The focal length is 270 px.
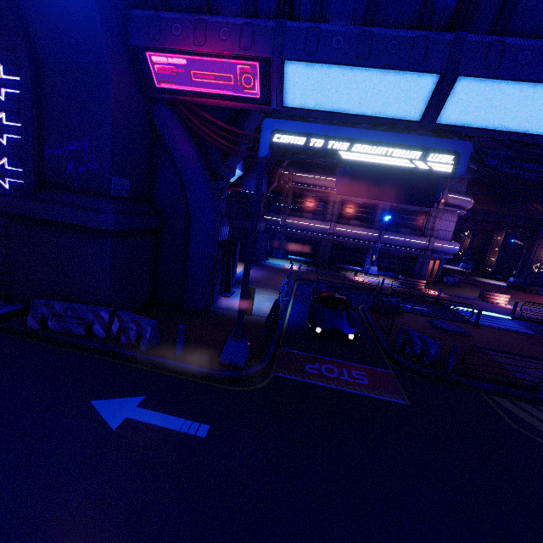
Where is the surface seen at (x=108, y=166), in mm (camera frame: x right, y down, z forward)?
(-5423, -3479, 9016)

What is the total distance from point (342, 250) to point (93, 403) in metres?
26.5

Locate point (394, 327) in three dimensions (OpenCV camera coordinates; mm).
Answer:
(6462, 2909, 14211)

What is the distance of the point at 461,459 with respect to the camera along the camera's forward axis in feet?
21.3

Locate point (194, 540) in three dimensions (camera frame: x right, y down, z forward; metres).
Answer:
(-1.17, 4.12, 4.15)

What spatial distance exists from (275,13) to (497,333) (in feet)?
62.4

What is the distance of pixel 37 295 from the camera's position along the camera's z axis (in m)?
9.89

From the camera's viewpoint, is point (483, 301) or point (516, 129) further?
point (483, 301)

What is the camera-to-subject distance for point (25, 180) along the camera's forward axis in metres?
9.24

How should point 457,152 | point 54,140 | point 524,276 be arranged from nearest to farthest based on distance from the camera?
point 457,152
point 54,140
point 524,276

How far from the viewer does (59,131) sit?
9.03 meters

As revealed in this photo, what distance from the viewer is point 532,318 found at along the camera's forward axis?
812 inches

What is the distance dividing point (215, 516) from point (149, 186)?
11073 mm

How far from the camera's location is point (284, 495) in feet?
16.5

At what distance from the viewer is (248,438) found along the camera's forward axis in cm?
616

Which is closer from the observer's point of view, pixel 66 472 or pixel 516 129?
pixel 66 472

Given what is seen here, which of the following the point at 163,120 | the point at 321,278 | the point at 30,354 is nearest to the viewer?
the point at 30,354

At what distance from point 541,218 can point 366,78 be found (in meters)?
41.5

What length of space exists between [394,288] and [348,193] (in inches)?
742

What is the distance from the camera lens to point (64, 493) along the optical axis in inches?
177

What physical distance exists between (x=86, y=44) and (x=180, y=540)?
40.4 ft

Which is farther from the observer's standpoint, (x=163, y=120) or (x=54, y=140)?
(x=163, y=120)

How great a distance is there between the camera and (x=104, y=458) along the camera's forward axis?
5.19 metres
